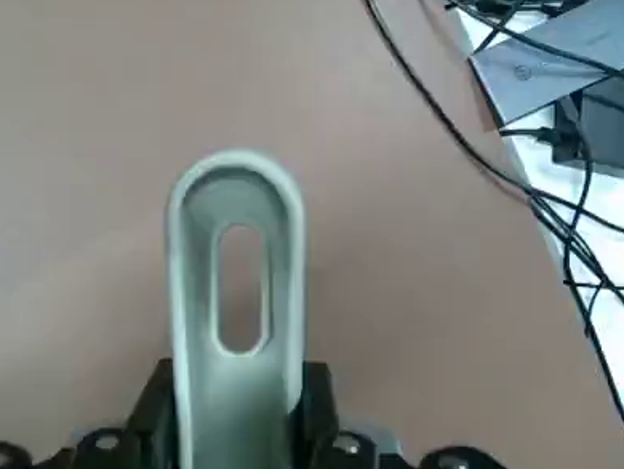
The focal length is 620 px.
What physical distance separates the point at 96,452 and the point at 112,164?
32.1 centimetres

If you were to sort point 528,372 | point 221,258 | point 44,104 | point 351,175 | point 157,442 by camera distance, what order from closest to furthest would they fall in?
point 157,442 < point 44,104 < point 221,258 < point 351,175 < point 528,372

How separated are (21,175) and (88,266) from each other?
0.071 metres

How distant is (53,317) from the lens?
1.258 ft

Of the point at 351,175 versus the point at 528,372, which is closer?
the point at 351,175

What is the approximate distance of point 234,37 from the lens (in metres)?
0.437

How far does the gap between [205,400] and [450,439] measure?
15.27 inches

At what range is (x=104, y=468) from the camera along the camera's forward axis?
10.2cm

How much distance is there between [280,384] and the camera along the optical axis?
0.470 ft

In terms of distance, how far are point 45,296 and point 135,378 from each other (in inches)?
3.05

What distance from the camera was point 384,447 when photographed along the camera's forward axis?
0.127 m

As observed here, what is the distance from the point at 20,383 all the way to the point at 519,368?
1.228ft

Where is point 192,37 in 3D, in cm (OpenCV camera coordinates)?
(-8.4, -13.9, 42.5)

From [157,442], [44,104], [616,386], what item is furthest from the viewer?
[616,386]

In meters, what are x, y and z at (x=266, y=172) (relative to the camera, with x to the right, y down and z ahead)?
(-0.010, -0.014, 0.138)

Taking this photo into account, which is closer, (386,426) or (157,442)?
(157,442)

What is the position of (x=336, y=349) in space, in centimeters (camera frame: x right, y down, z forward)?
(1.7, 8.3, 45.7)

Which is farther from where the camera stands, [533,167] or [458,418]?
[533,167]

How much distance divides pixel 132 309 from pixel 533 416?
33.4cm

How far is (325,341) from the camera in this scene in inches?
17.88

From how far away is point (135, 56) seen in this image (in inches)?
16.10

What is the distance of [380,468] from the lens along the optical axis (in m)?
0.112

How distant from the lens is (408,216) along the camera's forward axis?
1.591ft
